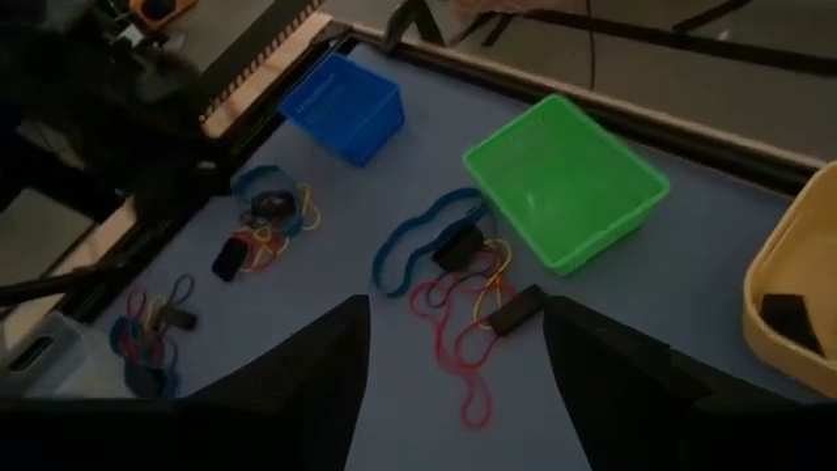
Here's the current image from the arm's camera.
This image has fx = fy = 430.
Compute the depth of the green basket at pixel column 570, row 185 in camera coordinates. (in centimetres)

41.8 centimetres.

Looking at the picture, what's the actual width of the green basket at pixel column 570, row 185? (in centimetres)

11.9 centimetres.

